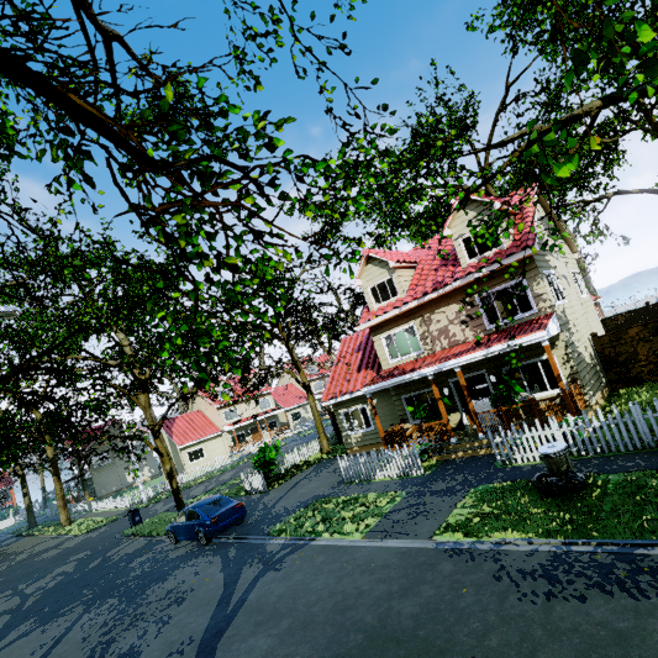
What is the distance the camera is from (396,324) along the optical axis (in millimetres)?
18103

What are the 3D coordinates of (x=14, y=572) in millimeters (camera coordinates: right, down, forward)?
(-18193, 14187, 23650)

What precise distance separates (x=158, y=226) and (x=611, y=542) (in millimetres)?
8420

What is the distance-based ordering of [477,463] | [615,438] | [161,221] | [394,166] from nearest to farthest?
[161,221] → [394,166] → [615,438] → [477,463]

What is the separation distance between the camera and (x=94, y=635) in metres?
10.5

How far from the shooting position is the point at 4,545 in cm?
4012

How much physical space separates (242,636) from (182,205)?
8.43m

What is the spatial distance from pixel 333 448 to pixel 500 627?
2005 cm

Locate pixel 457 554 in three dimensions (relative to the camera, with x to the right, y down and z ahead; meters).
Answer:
(2.70, 4.74, 7.94)

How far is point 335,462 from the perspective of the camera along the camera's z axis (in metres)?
21.3

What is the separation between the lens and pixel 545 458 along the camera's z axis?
9065 mm

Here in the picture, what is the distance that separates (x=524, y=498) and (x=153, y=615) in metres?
10.0

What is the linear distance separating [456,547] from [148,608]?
876 centimetres

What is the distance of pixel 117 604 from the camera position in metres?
12.2

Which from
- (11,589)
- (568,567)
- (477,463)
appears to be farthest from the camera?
(11,589)

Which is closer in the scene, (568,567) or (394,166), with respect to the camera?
(568,567)

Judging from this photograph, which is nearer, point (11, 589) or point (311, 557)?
point (311, 557)

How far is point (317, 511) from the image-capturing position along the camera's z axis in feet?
45.7

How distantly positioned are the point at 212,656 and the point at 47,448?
39.3 metres

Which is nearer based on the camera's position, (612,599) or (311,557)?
(612,599)

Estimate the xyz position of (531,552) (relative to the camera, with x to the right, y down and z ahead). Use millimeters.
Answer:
(3842, 4234, 7086)

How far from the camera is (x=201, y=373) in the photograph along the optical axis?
5.08 meters

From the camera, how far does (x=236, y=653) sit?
7310 mm
